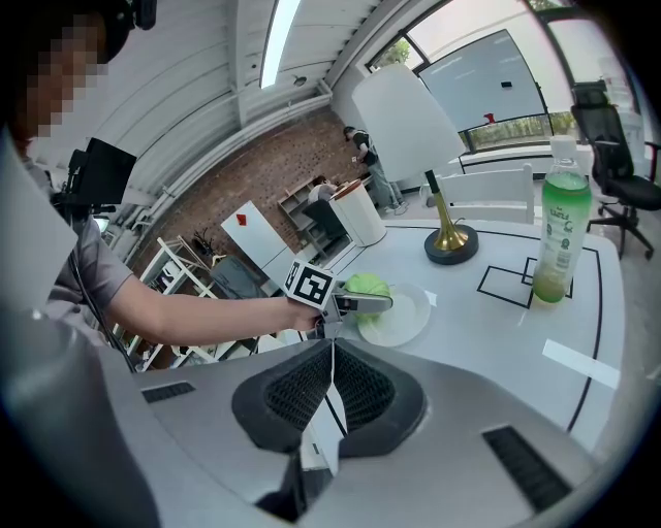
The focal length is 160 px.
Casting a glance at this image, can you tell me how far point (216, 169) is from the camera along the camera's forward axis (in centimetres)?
204.2

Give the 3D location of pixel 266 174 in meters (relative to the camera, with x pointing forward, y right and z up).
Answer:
(2.425, -1.161, 1.572)

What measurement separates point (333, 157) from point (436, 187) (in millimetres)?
3282

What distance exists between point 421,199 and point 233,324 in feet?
5.098

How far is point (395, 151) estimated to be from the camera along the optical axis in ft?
0.670

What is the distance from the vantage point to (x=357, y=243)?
59.8 centimetres

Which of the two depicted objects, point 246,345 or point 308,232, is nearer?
point 246,345

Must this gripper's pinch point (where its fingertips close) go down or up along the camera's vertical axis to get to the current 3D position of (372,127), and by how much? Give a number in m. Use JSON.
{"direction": "up", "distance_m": 0.279}

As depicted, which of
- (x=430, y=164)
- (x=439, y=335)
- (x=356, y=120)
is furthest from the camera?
(x=356, y=120)

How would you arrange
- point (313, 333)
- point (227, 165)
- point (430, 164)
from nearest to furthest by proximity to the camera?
point (430, 164) → point (313, 333) → point (227, 165)

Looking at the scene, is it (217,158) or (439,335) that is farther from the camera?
(217,158)

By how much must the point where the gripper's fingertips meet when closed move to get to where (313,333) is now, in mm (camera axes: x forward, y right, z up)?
(185, -31, -86)

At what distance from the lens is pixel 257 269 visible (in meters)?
2.677

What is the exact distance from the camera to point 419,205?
228.7 cm

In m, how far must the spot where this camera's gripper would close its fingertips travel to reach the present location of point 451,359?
0.209

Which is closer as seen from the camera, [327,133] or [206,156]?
[206,156]

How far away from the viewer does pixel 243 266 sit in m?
2.158

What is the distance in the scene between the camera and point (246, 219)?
1.922m

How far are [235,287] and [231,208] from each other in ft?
4.380

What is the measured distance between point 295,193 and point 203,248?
177.1cm

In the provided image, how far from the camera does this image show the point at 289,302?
0.876 ft

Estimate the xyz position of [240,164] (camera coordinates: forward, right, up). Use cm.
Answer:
(219.3, -159.5, 171.2)

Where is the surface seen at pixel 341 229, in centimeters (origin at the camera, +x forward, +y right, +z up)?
(201.1, 11.4, 44.6)

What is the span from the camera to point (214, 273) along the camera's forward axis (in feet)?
6.247

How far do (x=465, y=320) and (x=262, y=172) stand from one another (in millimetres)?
3123

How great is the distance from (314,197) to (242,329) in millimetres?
2112

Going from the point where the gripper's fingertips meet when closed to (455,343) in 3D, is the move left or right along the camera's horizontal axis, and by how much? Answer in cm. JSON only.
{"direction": "right", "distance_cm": 19.3}
